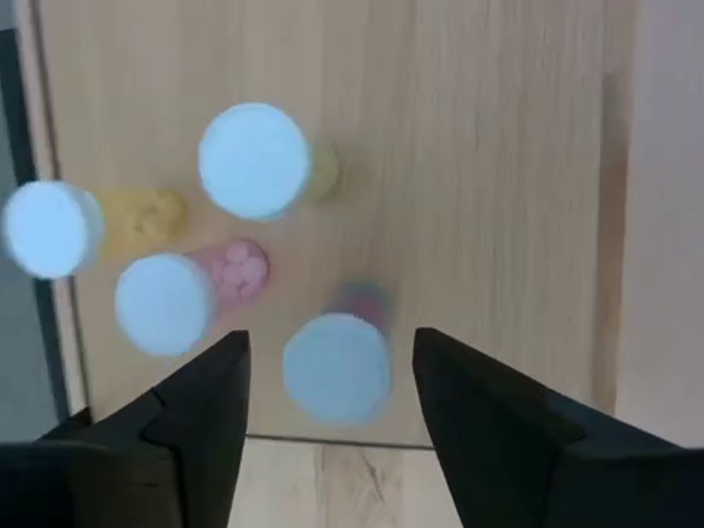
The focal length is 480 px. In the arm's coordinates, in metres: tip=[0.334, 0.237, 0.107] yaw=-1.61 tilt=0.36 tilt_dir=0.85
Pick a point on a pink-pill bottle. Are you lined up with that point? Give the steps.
Pink-pill bottle: at (181, 291)
Spot straight below the gripper: (333, 349)
Offset right in the picture: about -0.039 m
Offset up in the picture: about 0.012 m
Picture right, in the arm's axes = (cos(yaw), sin(yaw)) = (cos(-1.61), sin(-1.61)) = (-0.039, -0.999)
Picture up, in the arm's axes = (-sin(yaw), cos(yaw)) = (0.999, -0.039)
Move = offset right * picture right + offset up * picture up = -0.039 * (-0.039, -0.999) + 0.012 * (0.999, -0.039) = (0.014, 0.038) m
Target = tip + move = (0.334, 0.237) + (0.014, 0.038) = (0.348, 0.275) m
Length of the move = sqrt(0.014^2 + 0.038^2) = 0.040 m
Lined up (within 0.02 m)? 0.040 >= 0.02, so no
